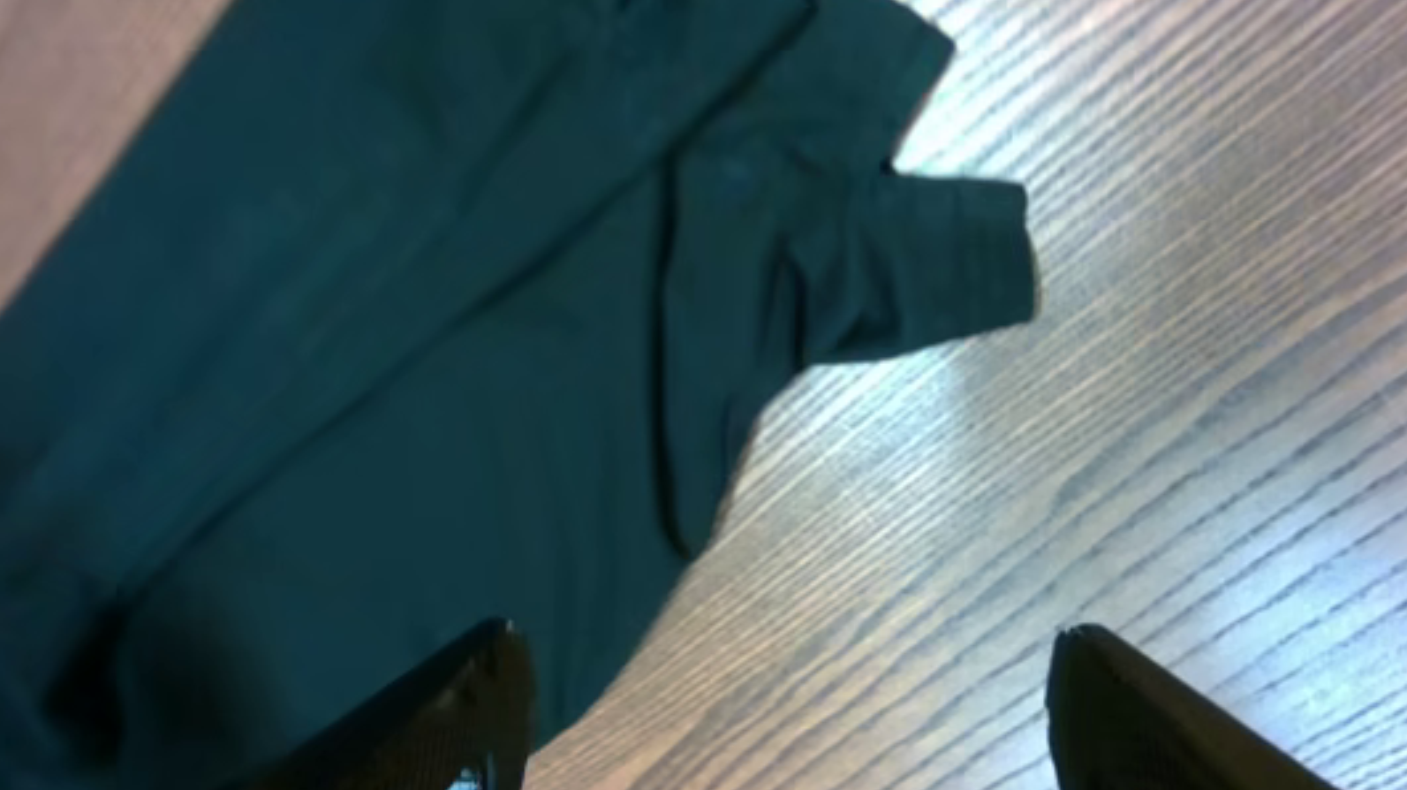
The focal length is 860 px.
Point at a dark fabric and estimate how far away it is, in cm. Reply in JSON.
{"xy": [496, 216], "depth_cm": 29.1}
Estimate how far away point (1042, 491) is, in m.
0.262
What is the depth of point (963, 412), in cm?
26.4
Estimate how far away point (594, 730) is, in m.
0.321
